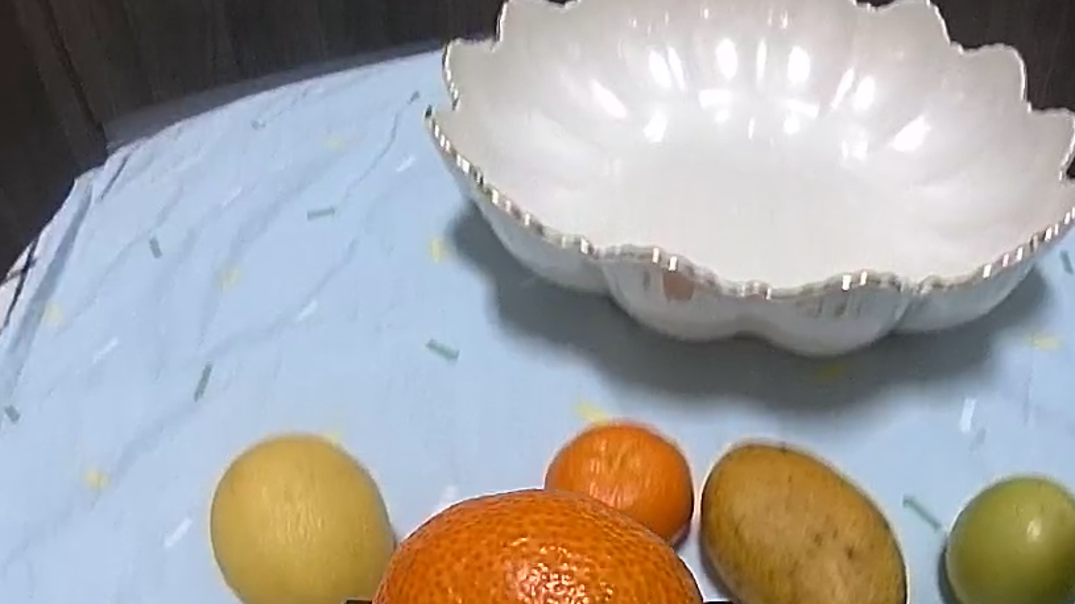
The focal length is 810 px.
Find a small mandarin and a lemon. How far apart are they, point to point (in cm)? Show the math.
Small mandarin: pixel (620, 474), depth ≈ 23.3 cm
Lemon: pixel (298, 534), depth ≈ 21.0 cm
Gap across the image ≈ 8.9 cm
Depth gap = 23.3 − 21.0 = 2.3 cm
Straight-line distance = √(gap across the image² + depth gap²) = √(8.9² + 2.3²) = 9.2 cm
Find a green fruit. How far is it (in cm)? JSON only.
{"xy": [1020, 555], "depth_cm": 19.7}
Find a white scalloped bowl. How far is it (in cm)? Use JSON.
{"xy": [984, 165], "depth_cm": 33.0}
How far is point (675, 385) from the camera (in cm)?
29.4
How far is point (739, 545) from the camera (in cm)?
22.0
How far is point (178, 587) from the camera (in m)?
0.249
